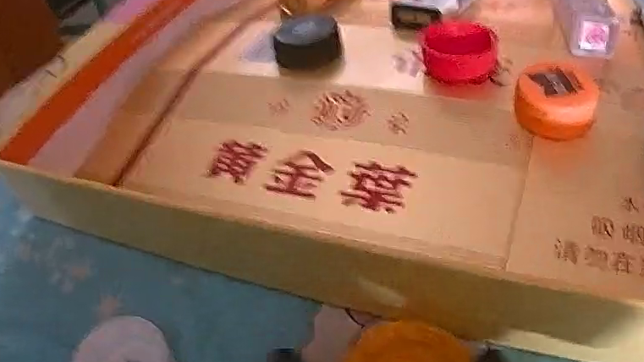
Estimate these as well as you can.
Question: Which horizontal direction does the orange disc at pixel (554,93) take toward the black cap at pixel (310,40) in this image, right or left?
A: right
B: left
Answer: B: left

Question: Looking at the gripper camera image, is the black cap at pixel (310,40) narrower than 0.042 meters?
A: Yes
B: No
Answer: A: Yes

